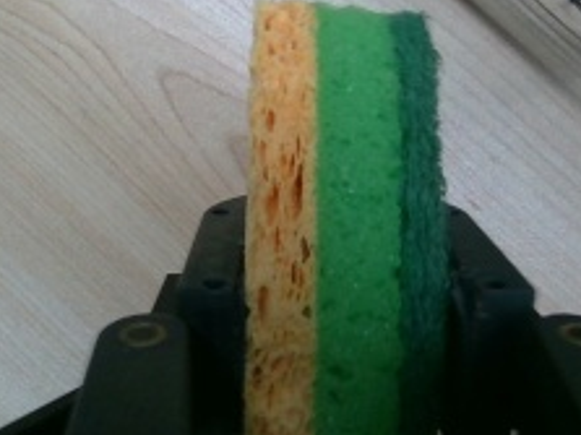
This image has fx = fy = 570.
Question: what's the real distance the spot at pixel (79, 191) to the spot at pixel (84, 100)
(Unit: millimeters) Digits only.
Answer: 27

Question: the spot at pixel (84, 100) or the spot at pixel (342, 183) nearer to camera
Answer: spot at pixel (342, 183)

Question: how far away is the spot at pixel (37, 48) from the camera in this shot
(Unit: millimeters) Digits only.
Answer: 167

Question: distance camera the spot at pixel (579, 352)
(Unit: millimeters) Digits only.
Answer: 69

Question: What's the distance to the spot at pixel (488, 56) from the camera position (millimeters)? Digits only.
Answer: 168

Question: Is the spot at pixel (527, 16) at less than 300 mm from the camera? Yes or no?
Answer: yes

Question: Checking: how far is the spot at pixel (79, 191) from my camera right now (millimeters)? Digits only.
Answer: 170

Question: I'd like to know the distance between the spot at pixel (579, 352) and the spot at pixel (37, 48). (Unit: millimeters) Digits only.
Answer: 162

